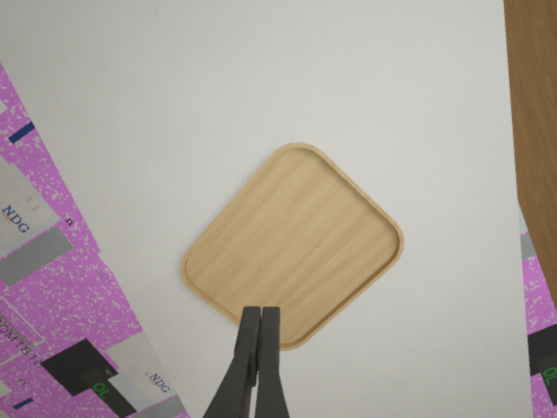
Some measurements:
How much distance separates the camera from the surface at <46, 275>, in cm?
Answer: Approximately 27.5 centimeters
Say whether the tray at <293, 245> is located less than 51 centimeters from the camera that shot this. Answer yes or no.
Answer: Yes
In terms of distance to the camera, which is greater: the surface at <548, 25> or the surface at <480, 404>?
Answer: The surface at <548, 25>
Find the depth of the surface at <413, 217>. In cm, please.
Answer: Approximately 25.0 centimeters
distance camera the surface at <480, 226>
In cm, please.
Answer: Approximately 25.2 centimeters
